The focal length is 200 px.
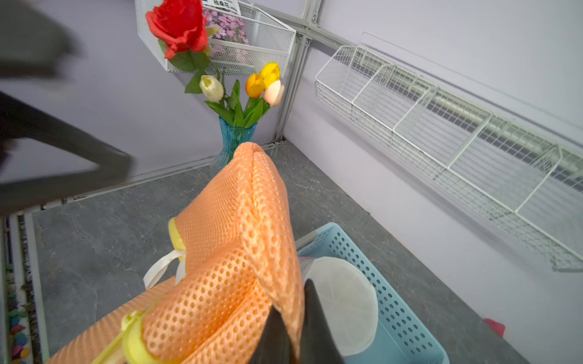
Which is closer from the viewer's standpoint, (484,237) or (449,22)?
(449,22)

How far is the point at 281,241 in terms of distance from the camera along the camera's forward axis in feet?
0.258

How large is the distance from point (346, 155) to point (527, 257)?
1.548 ft

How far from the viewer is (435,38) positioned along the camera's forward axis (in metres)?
0.449

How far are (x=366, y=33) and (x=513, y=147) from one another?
16.41 inches

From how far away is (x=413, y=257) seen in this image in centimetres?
60.6

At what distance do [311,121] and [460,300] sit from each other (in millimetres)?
663

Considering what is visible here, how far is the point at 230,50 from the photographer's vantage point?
367 millimetres

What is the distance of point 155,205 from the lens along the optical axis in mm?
481

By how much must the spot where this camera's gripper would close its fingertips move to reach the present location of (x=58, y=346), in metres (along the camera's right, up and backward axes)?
(-0.329, -0.172, -0.191)

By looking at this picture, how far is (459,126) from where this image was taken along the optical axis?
44.5 centimetres

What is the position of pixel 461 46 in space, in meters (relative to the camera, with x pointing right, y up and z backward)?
(0.345, 0.249, -0.418)

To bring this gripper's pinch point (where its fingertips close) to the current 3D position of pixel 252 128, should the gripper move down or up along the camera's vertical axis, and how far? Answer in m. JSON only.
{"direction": "up", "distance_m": 0.155}

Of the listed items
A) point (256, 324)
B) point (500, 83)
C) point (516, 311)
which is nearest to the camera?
point (256, 324)

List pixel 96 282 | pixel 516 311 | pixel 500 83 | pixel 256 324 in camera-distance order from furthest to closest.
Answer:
pixel 516 311 → pixel 500 83 → pixel 96 282 → pixel 256 324

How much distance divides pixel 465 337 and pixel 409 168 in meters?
0.388

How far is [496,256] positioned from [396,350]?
311 mm

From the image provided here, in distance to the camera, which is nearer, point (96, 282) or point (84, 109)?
point (96, 282)

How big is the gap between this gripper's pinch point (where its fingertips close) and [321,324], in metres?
0.028

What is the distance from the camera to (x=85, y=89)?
1.260ft

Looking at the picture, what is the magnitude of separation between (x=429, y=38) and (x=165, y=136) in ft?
2.210

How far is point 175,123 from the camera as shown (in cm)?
53.6

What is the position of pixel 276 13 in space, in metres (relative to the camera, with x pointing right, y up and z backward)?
(-0.046, 0.416, -0.558)

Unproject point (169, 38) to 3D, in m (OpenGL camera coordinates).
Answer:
(-0.164, 0.171, -0.270)

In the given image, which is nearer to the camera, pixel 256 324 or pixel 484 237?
pixel 256 324

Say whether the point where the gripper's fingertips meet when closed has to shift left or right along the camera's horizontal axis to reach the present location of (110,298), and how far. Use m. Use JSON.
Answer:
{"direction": "left", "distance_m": 0.304}

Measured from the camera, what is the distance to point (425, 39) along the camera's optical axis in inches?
18.27
